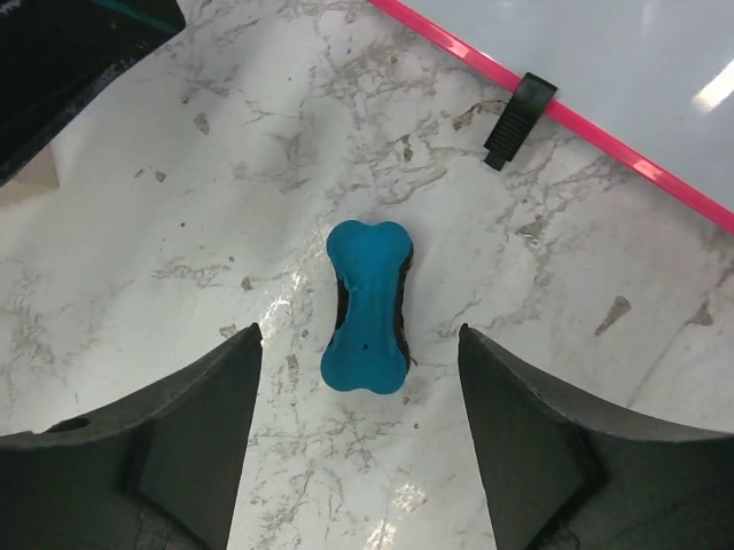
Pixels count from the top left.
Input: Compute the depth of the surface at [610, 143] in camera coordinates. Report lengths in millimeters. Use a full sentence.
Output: The surface at [610, 143] sits 166 mm from the camera.
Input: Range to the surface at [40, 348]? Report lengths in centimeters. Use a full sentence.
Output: From the viewpoint of this photo, the surface at [40, 348] is 23.2 cm away.
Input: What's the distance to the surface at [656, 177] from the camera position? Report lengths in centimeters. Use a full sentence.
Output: Measured from the camera, the surface at [656, 177] is 16.5 cm away.
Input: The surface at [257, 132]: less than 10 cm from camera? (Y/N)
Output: N.
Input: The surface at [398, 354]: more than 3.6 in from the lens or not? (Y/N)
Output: Y.
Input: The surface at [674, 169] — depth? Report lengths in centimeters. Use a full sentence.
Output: The surface at [674, 169] has a depth from the camera of 16.2 cm.
